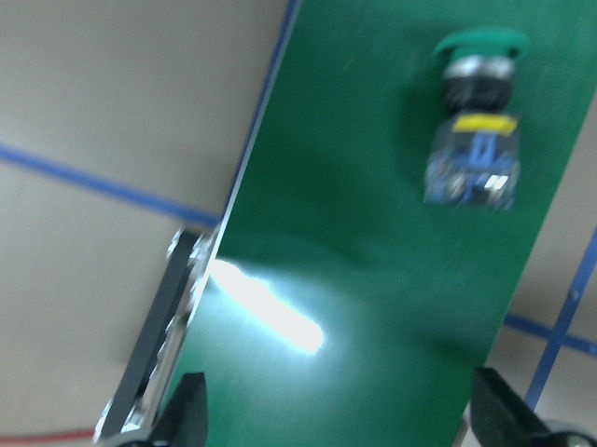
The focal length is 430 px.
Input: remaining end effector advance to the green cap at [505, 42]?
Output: ~0.053 m
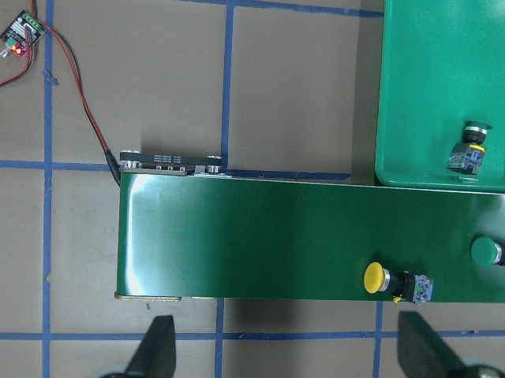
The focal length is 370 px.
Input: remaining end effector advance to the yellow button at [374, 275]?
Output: ~0.290 m
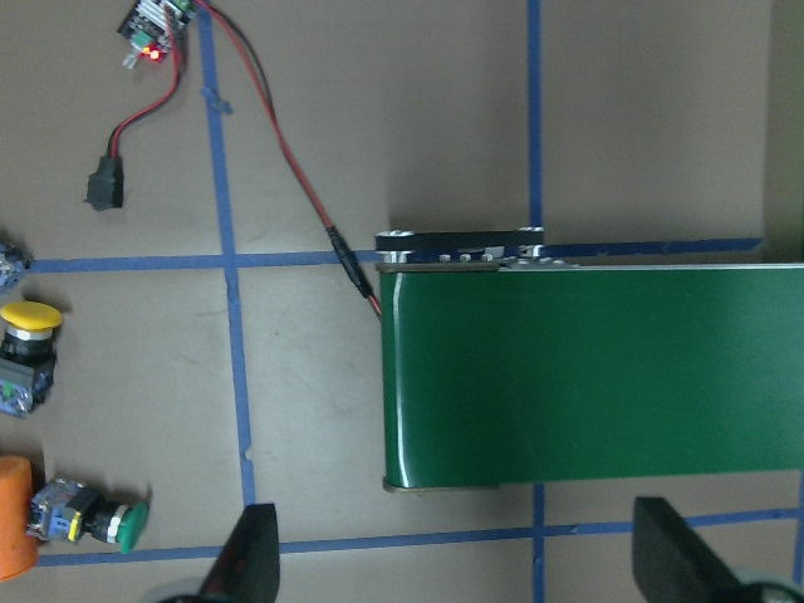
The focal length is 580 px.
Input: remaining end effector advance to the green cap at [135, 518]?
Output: ~0.276 m
